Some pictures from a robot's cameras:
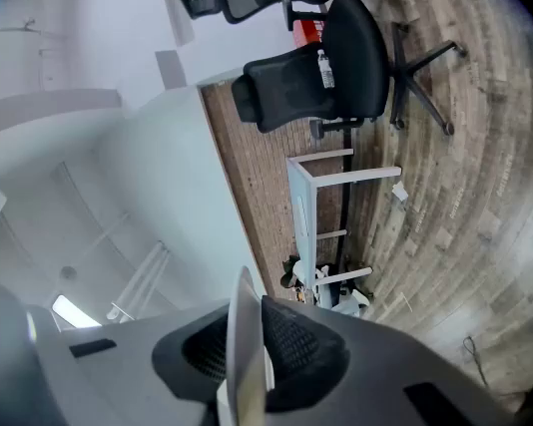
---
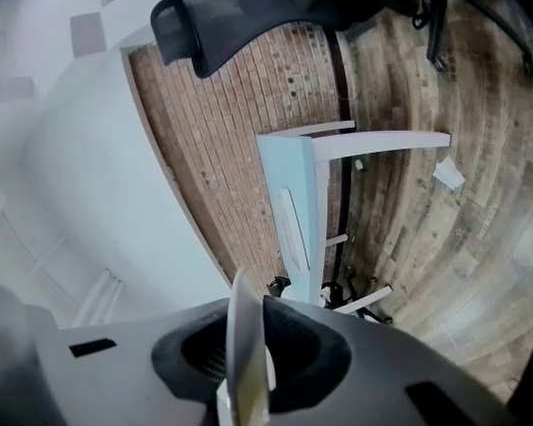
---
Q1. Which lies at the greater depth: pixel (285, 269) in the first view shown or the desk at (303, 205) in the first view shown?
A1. Pixel (285, 269) in the first view shown is farther.

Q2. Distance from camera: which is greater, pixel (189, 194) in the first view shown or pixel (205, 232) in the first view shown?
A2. Pixel (205, 232) in the first view shown sits farther back.

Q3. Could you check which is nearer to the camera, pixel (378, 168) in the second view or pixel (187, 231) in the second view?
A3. The nearer one is pixel (378, 168) in the second view.

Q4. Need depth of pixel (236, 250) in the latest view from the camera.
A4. It's about 1.50 meters away.

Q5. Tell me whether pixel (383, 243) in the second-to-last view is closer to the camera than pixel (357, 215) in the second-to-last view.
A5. yes

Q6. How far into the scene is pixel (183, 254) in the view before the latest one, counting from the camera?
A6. Close to 2.17 meters.

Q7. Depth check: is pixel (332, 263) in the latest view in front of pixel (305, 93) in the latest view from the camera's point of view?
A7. no

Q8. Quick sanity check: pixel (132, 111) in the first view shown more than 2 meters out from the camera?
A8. no

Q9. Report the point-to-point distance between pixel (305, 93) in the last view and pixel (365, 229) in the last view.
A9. Around 1.21 meters, point to point.

